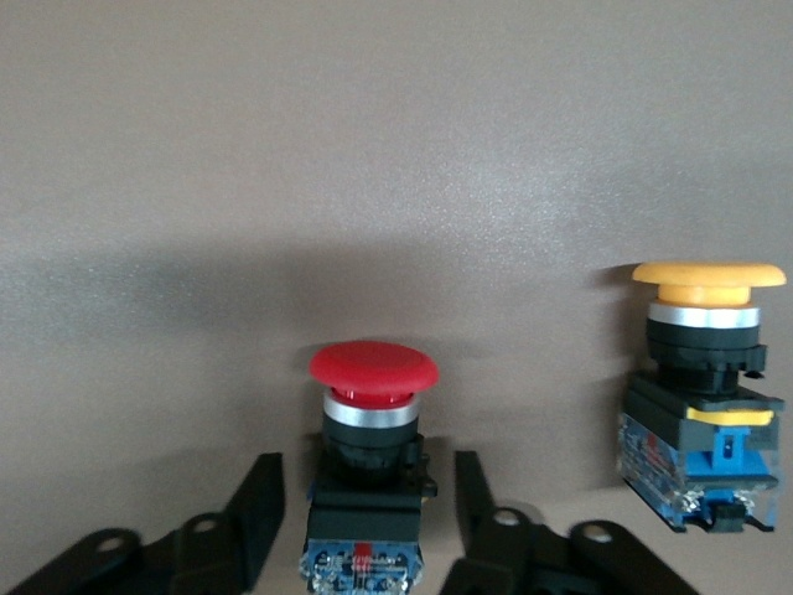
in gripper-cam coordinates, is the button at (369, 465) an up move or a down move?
up
